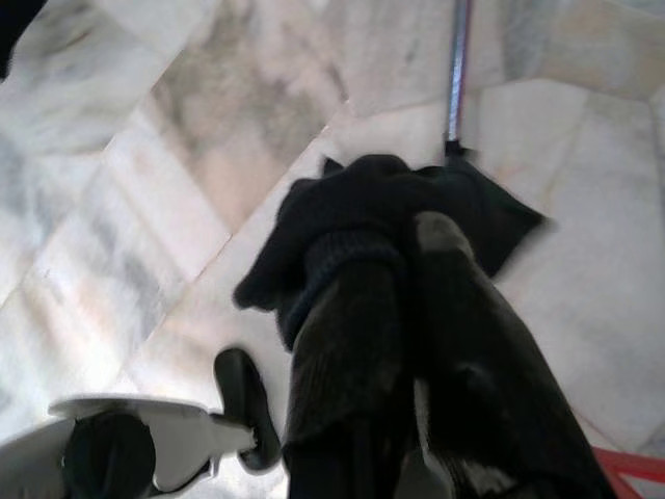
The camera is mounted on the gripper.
### please estimate depth for pixel (168, 347)
It's about 0.705 m away.

### What is the true 3D distance from pixel (158, 410) to pixel (67, 168)?
Somewhere around 0.595 m.

### Is it pixel (621, 22) or pixel (79, 234) that's closer to the camera?
Looks like pixel (621, 22).

### Distance from pixel (73, 391) to pixel (621, 22)?
The distance is about 1.060 m.

### Pixel (44, 385) and pixel (158, 410): which one is nearer to the camera?
Pixel (158, 410).

### please estimate depth for pixel (67, 168)
Looks like 0.786 m.

